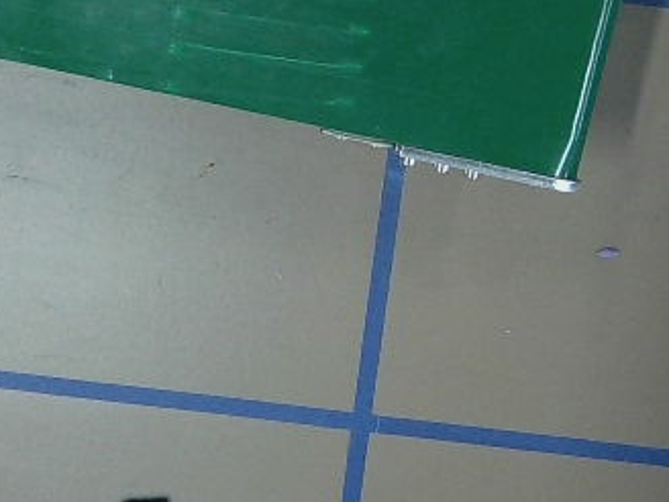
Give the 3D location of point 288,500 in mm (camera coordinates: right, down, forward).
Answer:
(-25, 137, 539)

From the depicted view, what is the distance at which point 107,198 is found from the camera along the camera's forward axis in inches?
19.56

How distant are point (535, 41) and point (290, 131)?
14.2 centimetres

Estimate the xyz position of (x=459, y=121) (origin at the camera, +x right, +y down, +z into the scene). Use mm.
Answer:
(54, -56, 405)

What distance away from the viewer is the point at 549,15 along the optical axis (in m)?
0.389

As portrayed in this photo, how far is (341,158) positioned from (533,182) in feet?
0.357

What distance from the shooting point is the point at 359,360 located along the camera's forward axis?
1.687 feet

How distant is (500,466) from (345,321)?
0.118m

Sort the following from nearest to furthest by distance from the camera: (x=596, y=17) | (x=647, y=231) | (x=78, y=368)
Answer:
(x=596, y=17) → (x=647, y=231) → (x=78, y=368)

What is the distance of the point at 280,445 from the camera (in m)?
0.530

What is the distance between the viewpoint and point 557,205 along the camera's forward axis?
485mm

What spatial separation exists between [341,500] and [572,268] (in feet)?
0.592

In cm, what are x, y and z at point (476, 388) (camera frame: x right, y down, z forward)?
(7.6, 7.4, 51.5)

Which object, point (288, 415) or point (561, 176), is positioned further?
point (288, 415)

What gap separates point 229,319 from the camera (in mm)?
512

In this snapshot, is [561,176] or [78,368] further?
[78,368]

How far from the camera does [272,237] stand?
19.60 inches

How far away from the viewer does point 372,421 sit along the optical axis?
52.3 centimetres

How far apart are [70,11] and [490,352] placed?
0.891 ft

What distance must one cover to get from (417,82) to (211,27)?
9.1cm

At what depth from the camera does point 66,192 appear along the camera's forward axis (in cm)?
49.7

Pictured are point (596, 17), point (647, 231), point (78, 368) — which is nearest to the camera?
point (596, 17)

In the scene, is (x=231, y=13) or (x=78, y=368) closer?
(x=231, y=13)
